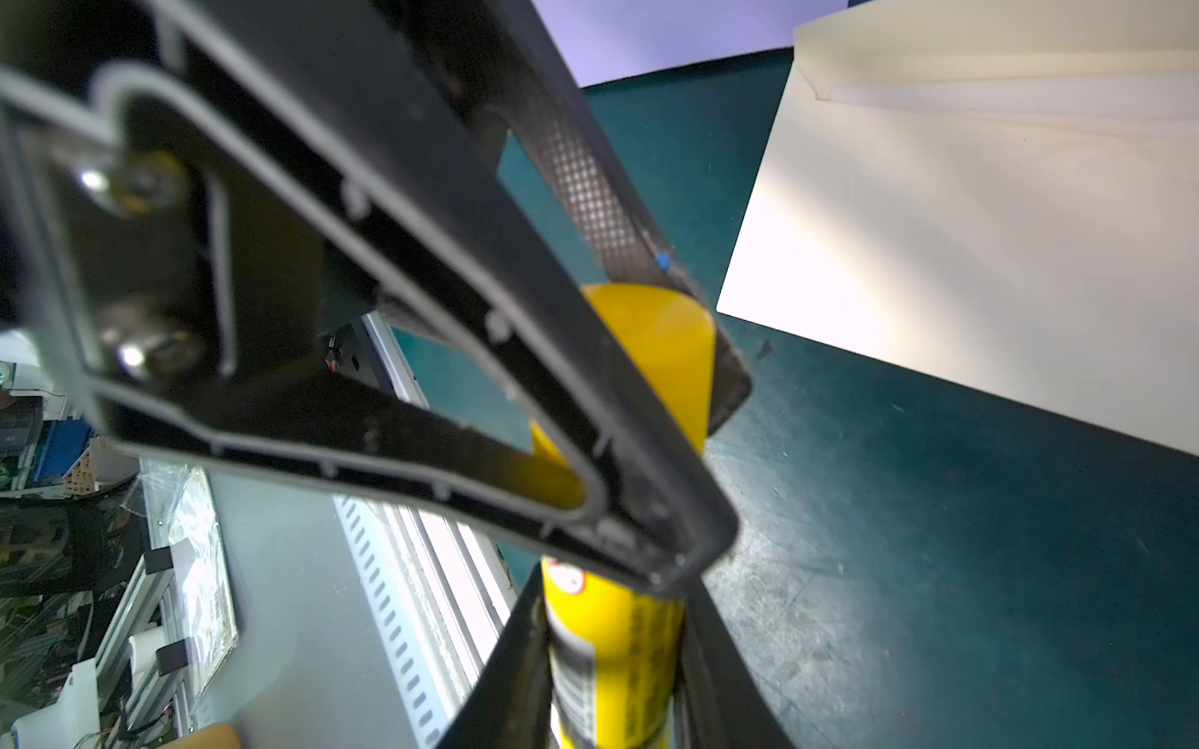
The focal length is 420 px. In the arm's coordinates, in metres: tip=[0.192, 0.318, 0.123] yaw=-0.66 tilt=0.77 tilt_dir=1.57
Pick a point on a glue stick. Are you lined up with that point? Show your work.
Glue stick: at (616, 623)
Spot straight below the gripper: (622, 592)
Error right in the image ≈ 0.011 m
Error up in the image ≈ 0.006 m (measured in the arm's xy plane; from this camera angle, the point appears below the landing spot)
Image right, in the arm's axes = (cos(yaw), sin(yaw)) = (cos(-0.66), sin(-0.66)) = (0.790, -0.613)
Image up, in the arm's axes = (-sin(yaw), cos(yaw)) = (0.613, 0.790)
Move = error right * image right + error up * image up = 0.011 * (0.790, -0.613) + 0.006 * (0.613, 0.790) = (0.012, -0.002) m
Goal = tip + move = (0.192, 0.318) + (0.012, -0.002) = (0.204, 0.316) m
Distance to move = sqrt(0.012^2 + (-0.002)^2) = 0.012 m
Lined up (within 0.02 m)? 0.012 < 0.02, so yes
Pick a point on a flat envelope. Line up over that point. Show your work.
Flat envelope: at (973, 247)
Spot straight below the gripper: (622, 592)
Error right in the image ≈ 0.088 m
Error up in the image ≈ 0.094 m
Image right, in the arm's axes = (cos(yaw), sin(yaw)) = (cos(-0.66), sin(-0.66)) = (0.790, -0.613)
Image up, in the arm's axes = (-sin(yaw), cos(yaw)) = (0.613, 0.790)
Move = error right * image right + error up * image up = 0.088 * (0.790, -0.613) + 0.094 * (0.613, 0.790) = (0.127, 0.020) m
Goal = tip + move = (0.192, 0.318) + (0.127, 0.020) = (0.319, 0.338) m
Distance to move = sqrt(0.127^2 + 0.020^2) = 0.129 m
Lined up before moving (within 0.02 m)? 0.129 >= 0.02, so no
